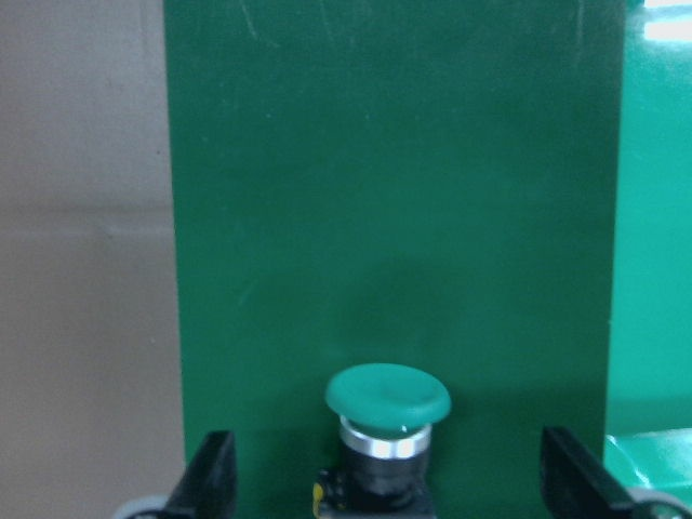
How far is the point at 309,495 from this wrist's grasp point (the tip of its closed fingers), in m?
0.038

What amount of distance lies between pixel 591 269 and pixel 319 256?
93 mm

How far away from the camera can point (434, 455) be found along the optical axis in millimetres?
175

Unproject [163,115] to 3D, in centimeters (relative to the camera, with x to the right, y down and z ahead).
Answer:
(-8.7, -6.5, 23.0)

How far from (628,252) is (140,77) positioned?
0.800 feet

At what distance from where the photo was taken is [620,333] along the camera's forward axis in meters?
0.245

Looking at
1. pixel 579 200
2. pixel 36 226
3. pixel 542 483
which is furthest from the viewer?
pixel 36 226

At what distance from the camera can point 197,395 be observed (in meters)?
0.167

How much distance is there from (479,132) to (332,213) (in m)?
0.055

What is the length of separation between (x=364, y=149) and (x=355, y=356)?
69 millimetres

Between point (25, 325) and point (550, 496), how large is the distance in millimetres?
235

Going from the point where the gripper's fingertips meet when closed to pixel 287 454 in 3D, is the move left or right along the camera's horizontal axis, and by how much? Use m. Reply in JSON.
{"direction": "left", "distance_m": 0.033}

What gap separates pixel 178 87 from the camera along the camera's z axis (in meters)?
0.155

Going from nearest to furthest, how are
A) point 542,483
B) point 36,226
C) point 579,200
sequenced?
point 542,483, point 579,200, point 36,226

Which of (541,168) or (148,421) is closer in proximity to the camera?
(541,168)

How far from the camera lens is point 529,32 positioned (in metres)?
0.160

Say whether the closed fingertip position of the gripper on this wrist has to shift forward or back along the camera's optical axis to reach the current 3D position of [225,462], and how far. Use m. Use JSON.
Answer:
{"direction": "back", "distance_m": 0.025}

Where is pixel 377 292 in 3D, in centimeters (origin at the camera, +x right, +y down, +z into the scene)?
(0.8, 1.2, 16.7)

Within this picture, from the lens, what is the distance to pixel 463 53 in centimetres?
15.9

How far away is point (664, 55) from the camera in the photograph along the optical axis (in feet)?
0.761

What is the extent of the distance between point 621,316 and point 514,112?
0.449 feet

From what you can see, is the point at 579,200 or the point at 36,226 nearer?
the point at 579,200

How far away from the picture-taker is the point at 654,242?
241mm

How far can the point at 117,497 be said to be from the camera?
0.812ft

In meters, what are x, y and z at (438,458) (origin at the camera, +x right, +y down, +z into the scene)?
(0.030, 0.071, 0.175)

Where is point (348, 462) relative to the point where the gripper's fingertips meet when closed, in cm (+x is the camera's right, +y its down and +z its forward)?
(-1.2, 0.8, 0.4)

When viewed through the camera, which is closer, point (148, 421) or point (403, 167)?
point (403, 167)
